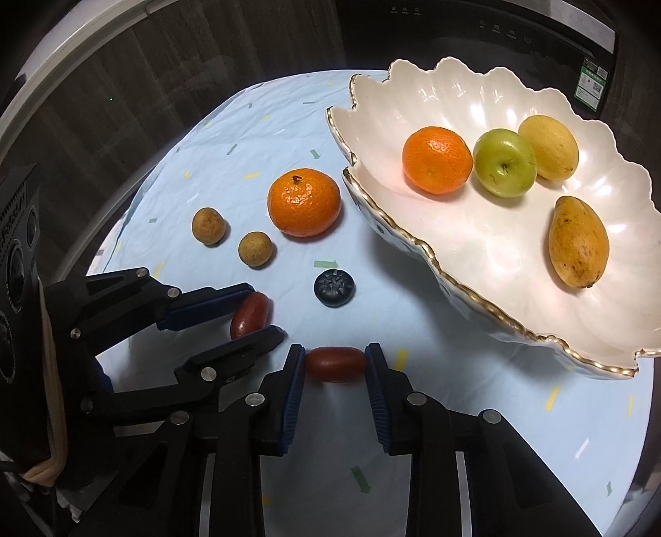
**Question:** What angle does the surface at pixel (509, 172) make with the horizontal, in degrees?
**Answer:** 63

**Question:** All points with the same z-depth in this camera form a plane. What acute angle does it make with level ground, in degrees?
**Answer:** 30

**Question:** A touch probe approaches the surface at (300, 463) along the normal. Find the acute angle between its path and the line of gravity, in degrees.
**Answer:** 0

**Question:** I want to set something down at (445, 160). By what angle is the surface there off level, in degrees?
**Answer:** 55

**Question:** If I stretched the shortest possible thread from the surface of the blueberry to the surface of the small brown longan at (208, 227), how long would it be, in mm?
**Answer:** 83

